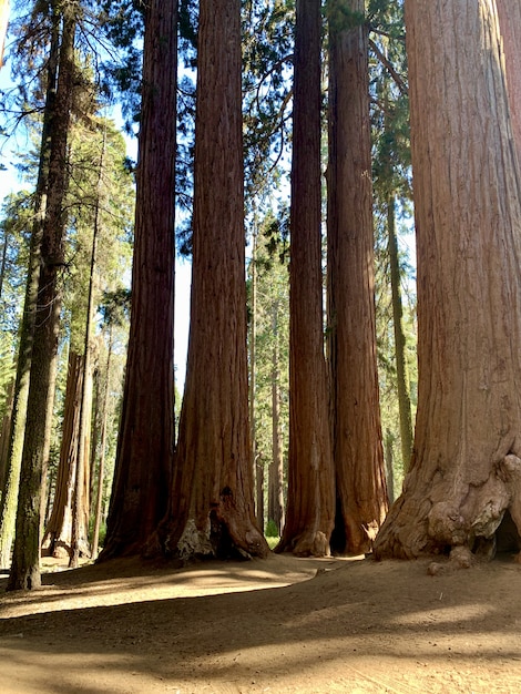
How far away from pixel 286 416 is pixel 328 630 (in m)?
32.5

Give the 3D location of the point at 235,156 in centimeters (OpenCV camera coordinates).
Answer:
(-38, -289, 863)

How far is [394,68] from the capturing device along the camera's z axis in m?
13.8

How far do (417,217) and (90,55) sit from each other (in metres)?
6.61

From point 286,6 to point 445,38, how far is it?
990 cm

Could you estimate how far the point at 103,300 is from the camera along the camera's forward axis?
12.3 m

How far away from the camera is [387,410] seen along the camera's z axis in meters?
25.7

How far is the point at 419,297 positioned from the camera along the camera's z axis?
195 inches

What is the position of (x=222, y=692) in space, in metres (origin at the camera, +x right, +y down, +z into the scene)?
(-0.17, 1.58, 2.60)

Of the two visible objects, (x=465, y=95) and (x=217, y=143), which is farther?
(x=217, y=143)

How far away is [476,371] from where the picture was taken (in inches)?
171

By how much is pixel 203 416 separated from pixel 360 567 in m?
3.71

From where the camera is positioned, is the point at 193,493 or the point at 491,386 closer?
the point at 491,386

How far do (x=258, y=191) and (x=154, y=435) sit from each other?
873 centimetres

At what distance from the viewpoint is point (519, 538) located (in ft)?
13.0

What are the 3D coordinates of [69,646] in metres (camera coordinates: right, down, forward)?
(-1.15, 1.80, 3.42)

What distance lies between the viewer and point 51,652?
319 cm

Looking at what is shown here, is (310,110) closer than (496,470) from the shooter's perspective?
No

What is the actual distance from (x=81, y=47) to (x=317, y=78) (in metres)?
4.80

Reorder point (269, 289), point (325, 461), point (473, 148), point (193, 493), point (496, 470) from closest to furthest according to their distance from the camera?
point (496, 470), point (473, 148), point (193, 493), point (325, 461), point (269, 289)

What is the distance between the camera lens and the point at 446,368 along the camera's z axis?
14.8 ft

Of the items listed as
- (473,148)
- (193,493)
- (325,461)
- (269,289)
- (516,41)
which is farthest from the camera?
(269,289)

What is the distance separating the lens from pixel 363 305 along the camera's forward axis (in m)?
10.5
